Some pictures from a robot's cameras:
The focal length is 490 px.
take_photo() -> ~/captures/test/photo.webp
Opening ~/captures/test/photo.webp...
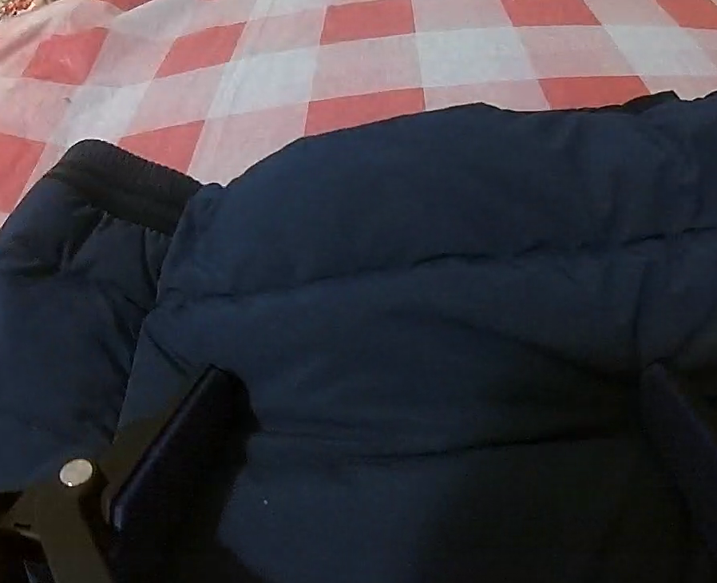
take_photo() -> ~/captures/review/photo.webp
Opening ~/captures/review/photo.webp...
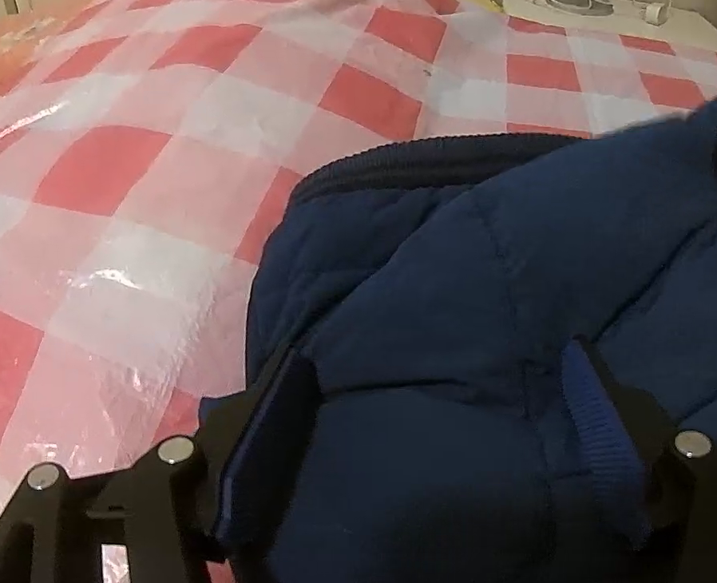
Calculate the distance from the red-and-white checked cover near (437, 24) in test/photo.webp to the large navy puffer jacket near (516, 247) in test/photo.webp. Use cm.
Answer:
roughly 20 centimetres
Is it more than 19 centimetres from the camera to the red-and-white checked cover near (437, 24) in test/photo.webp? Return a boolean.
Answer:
True
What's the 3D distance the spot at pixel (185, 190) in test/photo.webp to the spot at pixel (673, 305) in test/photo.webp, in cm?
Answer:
Roughly 14 centimetres in a straight line.
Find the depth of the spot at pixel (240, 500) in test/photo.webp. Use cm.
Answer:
Somewhere near 9 centimetres.
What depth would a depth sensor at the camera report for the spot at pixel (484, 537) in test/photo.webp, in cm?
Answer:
8 centimetres from the camera.
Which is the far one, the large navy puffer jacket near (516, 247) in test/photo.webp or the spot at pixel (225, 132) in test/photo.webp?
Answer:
The spot at pixel (225, 132) in test/photo.webp.
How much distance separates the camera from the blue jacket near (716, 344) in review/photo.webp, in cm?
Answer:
The camera is 10 centimetres from the blue jacket near (716, 344) in review/photo.webp.
